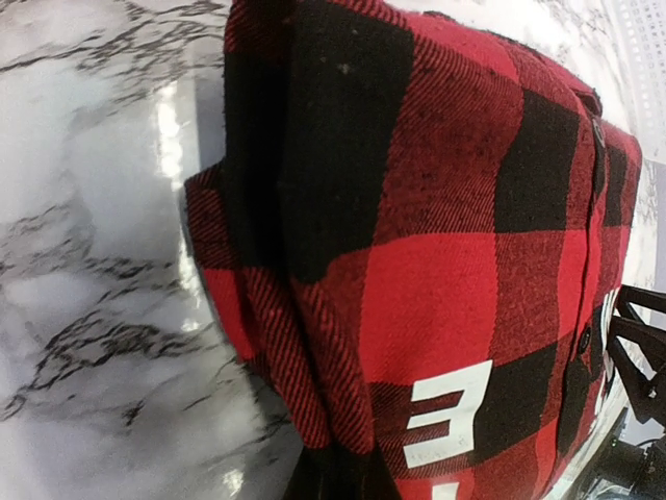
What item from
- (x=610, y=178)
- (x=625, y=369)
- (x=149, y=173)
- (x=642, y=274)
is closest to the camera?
(x=149, y=173)

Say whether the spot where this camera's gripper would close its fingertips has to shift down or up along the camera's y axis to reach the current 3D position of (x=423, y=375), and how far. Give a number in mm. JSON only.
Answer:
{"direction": "up", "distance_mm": 25}

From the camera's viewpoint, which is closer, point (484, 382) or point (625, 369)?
point (484, 382)

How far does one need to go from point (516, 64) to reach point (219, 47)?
74mm

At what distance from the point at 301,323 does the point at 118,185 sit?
5.1 centimetres

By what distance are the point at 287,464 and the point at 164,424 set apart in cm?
4.1

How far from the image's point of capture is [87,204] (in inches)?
2.51

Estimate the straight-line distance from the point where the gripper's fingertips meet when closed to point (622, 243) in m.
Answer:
0.171

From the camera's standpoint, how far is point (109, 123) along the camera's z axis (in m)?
0.064

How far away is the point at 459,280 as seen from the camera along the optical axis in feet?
0.256

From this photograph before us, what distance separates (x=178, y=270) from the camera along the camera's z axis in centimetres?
7.6

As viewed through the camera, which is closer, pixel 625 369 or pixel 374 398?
pixel 374 398

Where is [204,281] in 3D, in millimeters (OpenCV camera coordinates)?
(-32, 6, 80)

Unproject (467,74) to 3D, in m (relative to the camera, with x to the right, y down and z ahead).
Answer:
(0.025, -0.035, 0.059)

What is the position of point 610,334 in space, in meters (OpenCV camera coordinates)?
(0.184, 0.053, 0.186)

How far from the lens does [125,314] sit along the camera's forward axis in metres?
0.070

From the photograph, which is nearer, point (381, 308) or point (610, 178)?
point (381, 308)

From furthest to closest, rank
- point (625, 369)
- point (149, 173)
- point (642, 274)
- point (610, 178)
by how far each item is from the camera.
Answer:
point (642, 274)
point (625, 369)
point (610, 178)
point (149, 173)

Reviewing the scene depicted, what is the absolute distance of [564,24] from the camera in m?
0.176

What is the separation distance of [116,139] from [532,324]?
123 millimetres

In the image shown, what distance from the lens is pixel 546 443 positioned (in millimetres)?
112

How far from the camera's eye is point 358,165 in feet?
0.188

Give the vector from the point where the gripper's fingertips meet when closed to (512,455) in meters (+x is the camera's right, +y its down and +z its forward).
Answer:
(0.061, 0.018, 0.009)

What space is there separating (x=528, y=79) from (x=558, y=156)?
27 mm

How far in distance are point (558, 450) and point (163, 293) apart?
0.537 feet

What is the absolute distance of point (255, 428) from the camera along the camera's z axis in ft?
0.292

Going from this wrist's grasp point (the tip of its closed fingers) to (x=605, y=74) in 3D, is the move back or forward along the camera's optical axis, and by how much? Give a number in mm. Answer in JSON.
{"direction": "forward", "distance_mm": 129}
